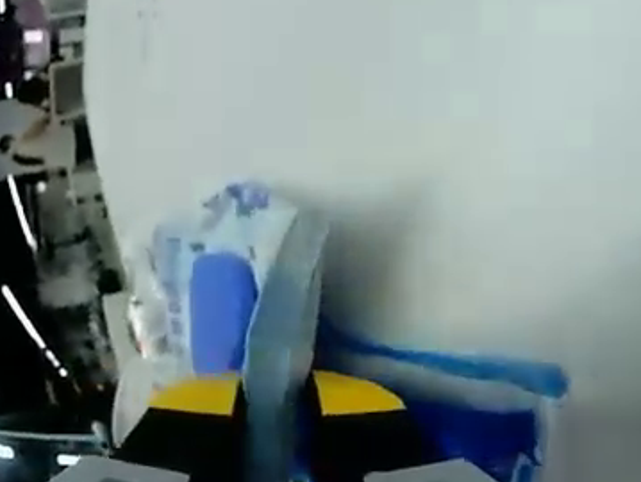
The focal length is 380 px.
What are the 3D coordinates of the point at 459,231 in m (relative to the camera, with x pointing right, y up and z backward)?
(0.038, 0.002, -0.099)

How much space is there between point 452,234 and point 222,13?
160mm

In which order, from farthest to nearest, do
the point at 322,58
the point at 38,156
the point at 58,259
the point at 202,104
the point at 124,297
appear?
the point at 58,259
the point at 38,156
the point at 124,297
the point at 202,104
the point at 322,58

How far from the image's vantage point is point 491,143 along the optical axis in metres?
0.085

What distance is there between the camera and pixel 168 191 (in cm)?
30.3

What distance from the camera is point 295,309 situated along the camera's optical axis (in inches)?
4.06

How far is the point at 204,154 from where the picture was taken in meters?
0.221

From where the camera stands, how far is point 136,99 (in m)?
0.342

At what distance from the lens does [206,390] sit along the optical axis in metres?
0.095

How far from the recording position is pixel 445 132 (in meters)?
0.094

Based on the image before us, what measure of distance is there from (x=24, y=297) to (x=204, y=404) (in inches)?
213.93

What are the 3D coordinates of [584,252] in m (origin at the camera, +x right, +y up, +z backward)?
(0.061, -0.005, -0.072)

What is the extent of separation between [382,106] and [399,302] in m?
0.063

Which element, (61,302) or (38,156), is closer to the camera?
(38,156)

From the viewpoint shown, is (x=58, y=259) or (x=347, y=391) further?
(x=58, y=259)

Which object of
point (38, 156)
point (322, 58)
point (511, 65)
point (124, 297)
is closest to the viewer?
point (511, 65)

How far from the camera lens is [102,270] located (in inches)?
176.18

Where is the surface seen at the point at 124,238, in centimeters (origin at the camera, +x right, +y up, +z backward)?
(-32.8, -0.2, -57.5)

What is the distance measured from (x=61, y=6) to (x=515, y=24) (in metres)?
2.513

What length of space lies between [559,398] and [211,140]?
0.209 meters

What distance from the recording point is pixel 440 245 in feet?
0.345

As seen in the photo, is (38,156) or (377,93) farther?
(38,156)

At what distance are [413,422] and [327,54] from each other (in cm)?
11.6
